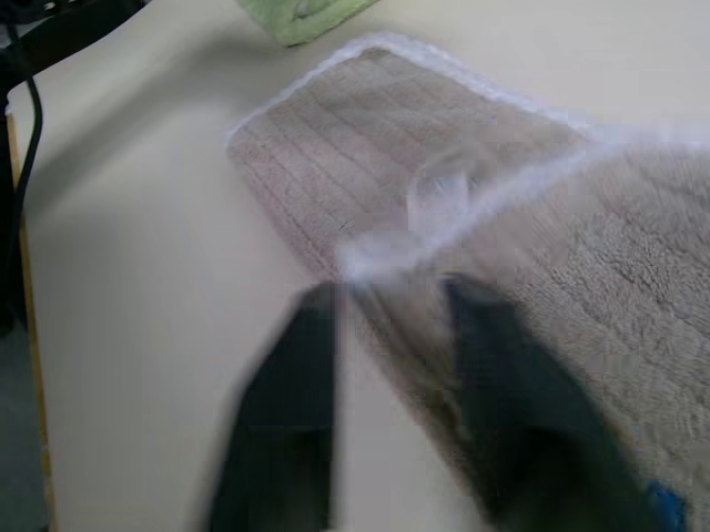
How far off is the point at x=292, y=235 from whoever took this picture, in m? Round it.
I'd estimate 0.18 m.
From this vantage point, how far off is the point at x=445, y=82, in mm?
About 195 mm from the camera.
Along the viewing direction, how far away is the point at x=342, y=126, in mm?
Close to 200 mm.
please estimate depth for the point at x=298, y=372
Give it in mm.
Its depth is about 68 mm.
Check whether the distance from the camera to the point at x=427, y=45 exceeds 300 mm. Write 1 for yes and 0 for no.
0
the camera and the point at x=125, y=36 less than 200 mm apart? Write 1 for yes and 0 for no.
0
